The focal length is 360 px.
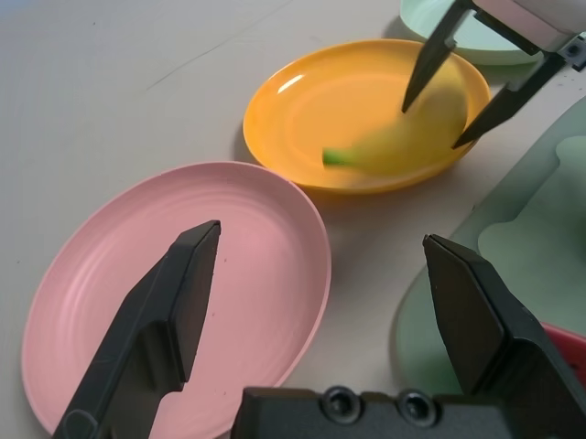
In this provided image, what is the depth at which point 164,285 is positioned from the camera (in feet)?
0.285

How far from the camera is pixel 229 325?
0.734 ft

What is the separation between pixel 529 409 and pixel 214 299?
19.2 centimetres

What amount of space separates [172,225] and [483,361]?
24.0 centimetres

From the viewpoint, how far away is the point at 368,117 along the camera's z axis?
0.307 m

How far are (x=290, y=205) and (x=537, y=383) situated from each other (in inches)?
7.12

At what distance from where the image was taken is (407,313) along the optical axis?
0.200m

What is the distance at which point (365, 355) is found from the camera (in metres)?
0.193

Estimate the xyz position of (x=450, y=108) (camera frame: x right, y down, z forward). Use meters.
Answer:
(0.122, -0.088, 0.278)

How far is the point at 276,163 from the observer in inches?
11.54

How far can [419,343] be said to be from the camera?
18.8cm

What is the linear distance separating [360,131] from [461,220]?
0.368 feet

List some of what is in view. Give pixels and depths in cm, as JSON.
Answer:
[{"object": "banana", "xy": [403, 137], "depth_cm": 28.1}]

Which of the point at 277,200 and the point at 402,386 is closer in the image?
the point at 402,386

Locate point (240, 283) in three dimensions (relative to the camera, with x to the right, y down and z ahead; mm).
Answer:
(-34, 40, 238)

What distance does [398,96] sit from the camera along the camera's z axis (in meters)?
0.312

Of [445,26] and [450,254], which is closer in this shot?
[450,254]

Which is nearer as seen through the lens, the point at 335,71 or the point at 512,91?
the point at 512,91
